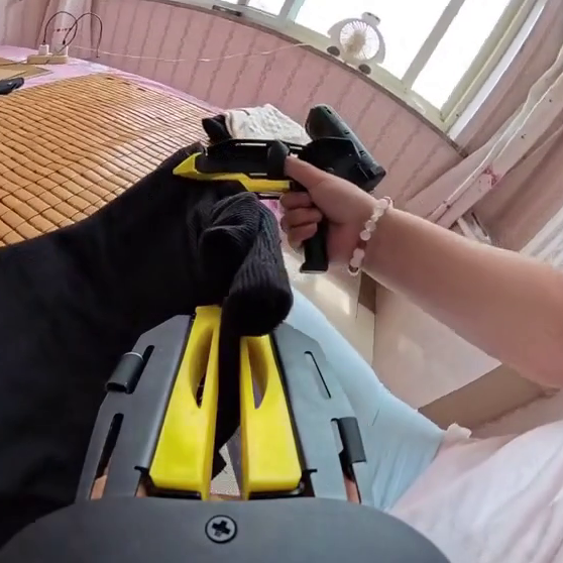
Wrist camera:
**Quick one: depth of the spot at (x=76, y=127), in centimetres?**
48.2 cm.

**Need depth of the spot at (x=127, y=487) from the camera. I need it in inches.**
The camera is 1.9 in from the spot at (x=127, y=487).

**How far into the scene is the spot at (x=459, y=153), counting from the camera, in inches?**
Somewhere near 46.8 in.

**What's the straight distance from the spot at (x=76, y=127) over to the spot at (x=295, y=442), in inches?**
Best guess: 28.9 in.

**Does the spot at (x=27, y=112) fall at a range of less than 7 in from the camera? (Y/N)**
N

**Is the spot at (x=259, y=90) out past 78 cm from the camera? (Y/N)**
Y

